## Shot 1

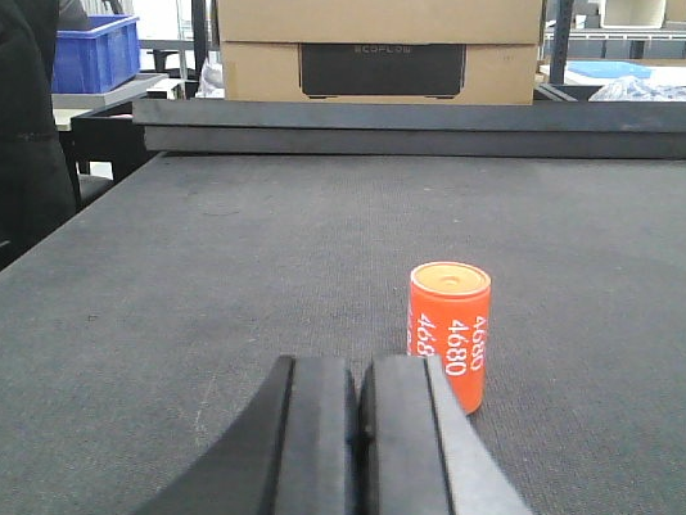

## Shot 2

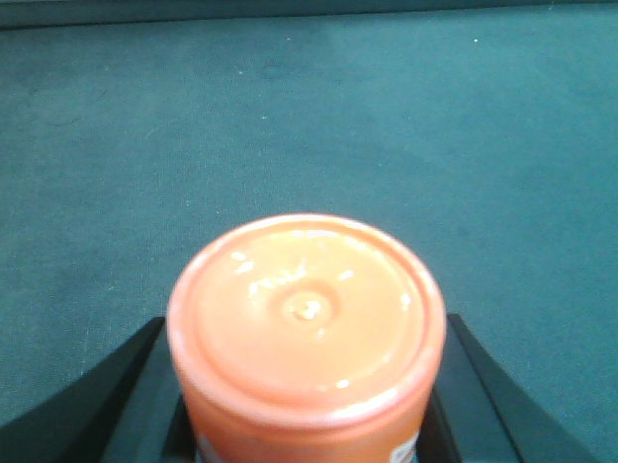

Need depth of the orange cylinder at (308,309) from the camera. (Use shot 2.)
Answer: approx. 84 millimetres
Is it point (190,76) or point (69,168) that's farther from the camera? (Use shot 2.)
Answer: point (190,76)
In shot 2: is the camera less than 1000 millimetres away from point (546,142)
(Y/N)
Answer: Y
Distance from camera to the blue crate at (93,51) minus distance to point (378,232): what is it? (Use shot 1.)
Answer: approx. 753 millimetres
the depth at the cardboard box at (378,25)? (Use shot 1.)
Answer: approx. 858 millimetres
